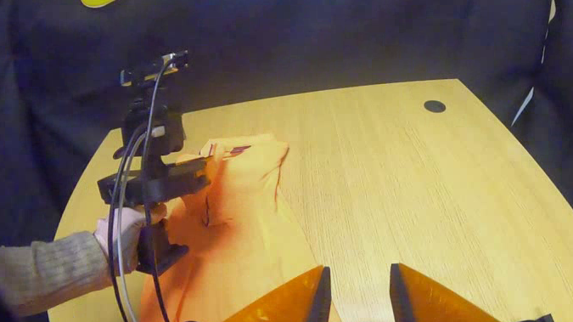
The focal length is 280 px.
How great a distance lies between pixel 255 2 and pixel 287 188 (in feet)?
1.569

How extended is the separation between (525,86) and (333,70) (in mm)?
635

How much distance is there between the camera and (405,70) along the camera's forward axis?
645 mm

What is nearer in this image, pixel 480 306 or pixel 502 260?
pixel 480 306

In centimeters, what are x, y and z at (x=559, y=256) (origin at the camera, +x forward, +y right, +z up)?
(21.6, 37.2, -16.7)

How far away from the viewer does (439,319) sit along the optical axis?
77 mm

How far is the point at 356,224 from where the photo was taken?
37.1 cm

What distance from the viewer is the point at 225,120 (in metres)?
0.689

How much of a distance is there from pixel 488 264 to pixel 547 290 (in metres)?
0.106

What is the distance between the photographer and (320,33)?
0.591 m

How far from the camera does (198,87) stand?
0.709 meters

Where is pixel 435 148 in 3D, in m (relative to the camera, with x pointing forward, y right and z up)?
(0.449, 0.273, 0.026)

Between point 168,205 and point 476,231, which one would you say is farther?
point 168,205

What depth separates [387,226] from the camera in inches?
13.97

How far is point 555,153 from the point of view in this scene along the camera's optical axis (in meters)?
0.458

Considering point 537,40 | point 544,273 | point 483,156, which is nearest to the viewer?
point 544,273

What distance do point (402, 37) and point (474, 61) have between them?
24.1 centimetres

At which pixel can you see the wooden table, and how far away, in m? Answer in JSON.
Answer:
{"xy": [426, 182], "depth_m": 0.395}
